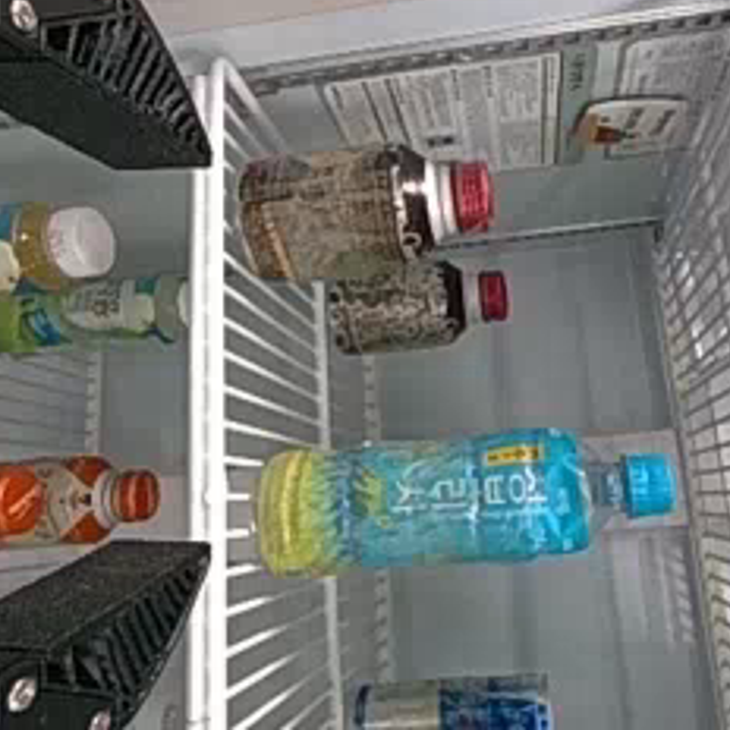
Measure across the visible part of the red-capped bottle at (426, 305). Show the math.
Physical size ≈ 12.6 cm
Edges: (331, 321), (505, 292)
Apparent size = √((505 − 331)² + (321 − 292)²) = 176 px
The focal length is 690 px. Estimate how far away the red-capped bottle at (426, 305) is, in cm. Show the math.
Depth = focal length × physical size / apparent size = 690 × 12.6 / 176 = 49.4 cm
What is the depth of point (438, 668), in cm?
60.2
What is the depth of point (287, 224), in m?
0.341
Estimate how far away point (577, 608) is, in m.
0.600
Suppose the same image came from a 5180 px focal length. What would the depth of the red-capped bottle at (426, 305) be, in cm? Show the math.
Depth = focal length × physical size / apparent size = 5180 × 12.6 / 176 = 370.8 cm
